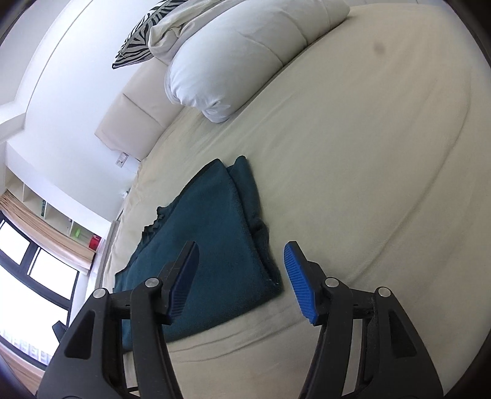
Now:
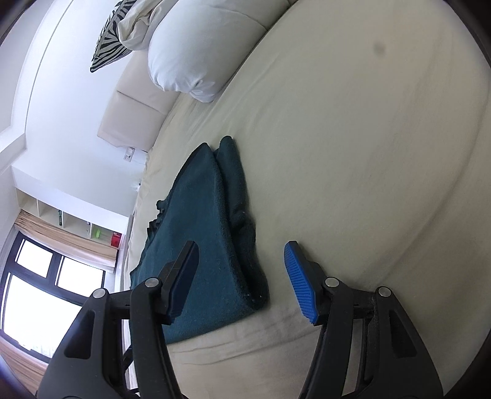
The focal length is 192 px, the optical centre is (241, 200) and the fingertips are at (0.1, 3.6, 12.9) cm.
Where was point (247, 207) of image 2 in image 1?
[261, 215]
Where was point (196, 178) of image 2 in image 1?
[208, 188]
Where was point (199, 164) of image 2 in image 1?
[213, 176]
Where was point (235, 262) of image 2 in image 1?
[256, 255]
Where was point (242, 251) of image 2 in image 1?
[259, 247]
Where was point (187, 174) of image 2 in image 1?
[197, 184]
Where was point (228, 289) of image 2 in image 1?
[246, 279]
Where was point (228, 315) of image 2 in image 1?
[243, 303]
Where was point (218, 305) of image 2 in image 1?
[232, 296]
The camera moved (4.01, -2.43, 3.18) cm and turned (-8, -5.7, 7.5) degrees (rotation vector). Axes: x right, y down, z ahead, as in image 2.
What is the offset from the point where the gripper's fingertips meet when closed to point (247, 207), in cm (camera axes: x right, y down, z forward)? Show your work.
In image 1: (261, 215)
Lens distortion: small
Corrected for the turn = (261, 215) rotated by (8, 5.7, -7.5) degrees = (281, 184)
Shift in x = 281 - 247 = 34 px
Pixels from centre = 281 - 241 = 40 px
Depth = (focal length · move right - pixels from centre · move ahead) / shift = (192 · 4.01 - 40 · 3.18) / 34 = (769.92 - 127.2) / 34 = 642.72 / 34 = 18.9 cm
Right of the camera = (x - centre x) · depth / focal length = (247 - 241) · 18.9 / 192 = 0.6 cm
Down from the camera = (y - centre y) · depth / focal length = (207 - 200) · 18.9 / 192 = 0.7 cm
Offset = (right, down, depth) - fingertips = (0.6, 0.7, 18.9) - (0.1, 3.6, 12.9) = (0.5, -2.9, 6.0) cm
Between the fingers? no
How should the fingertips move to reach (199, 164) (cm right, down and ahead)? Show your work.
In image 1: (213, 176)
Lens distortion: small
Corrected for the turn = (213, 176) rotated by (8, 5.7, -7.5) degrees = (227, 151)
Shift in x = 227 - 199 = 28 px
Pixels from centre = 227 - 241 = -14 px
Depth = (focal length · move right - pixels from centre · move ahead) / shift = (192 · 4.01 - (-14) · 3.18) / 28 = (769.92 - (-44.52)) / 28 = 814.44 / 28 = 29.1 cm
Right of the camera ≈ -6.5 cm
Down from the camera ≈ -5.6 cm
Offset = (right, down, depth) - fingertips = (-6.5, -5.6, 29.1) - (0.1, 3.6, 12.9) = (-6.6, -9.2, 16.2) cm
Between the fingers? no
